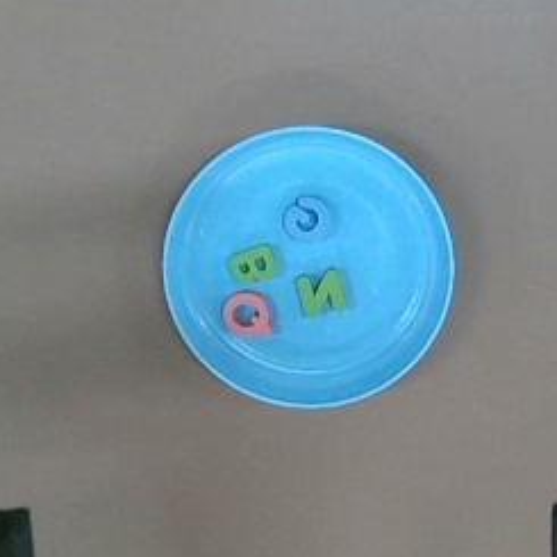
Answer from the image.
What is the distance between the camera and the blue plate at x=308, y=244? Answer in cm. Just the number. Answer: 61.5
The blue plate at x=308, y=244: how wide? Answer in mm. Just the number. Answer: 197
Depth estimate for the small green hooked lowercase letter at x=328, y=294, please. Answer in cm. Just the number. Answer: 61.6
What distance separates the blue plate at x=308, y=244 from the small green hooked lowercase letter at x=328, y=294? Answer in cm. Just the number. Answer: 3.8
